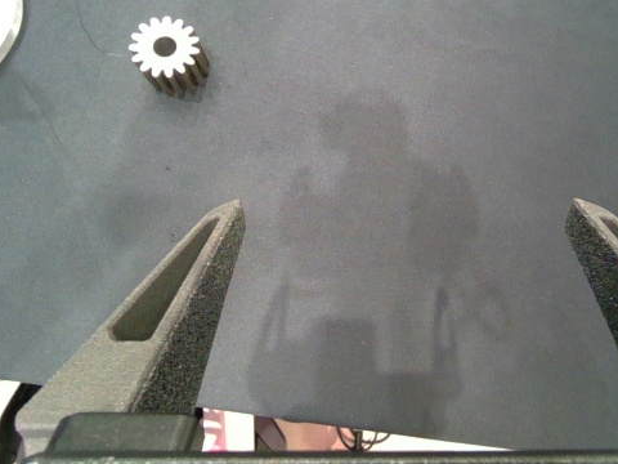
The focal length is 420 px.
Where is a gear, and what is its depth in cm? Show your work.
Pixel: (165, 47)
Opposite edges: (141, 70), (199, 41)
Size in pixels = √((199 - 141)² + (70 - 41)²) = 65 px
True size ≈ 3.9 cm
Distance from the camera = focal length × true size / size in pixels = 420 × 3.9 / 65 = 25.2 cm
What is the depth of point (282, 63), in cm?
29.2
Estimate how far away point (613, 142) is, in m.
0.31
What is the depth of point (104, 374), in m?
0.07
